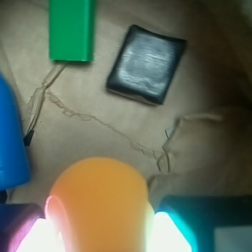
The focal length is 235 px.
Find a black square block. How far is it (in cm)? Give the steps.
Location: (146, 64)
Edge pixels: (132, 98), (158, 34)
Apparent size = √((158 − 132)² + (98 − 34)²) = 69 px
Real size ≈ 4.5 cm
Distance from the camera = focal length × real size ÷ apparent size = 235 × 4.5 ÷ 69 = 15.3 cm
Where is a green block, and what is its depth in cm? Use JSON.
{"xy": [69, 8], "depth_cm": 14.8}
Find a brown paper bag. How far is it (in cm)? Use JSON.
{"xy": [110, 122], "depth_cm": 18.3}
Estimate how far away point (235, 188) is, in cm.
17.9
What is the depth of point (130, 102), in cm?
18.0
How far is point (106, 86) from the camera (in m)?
0.16
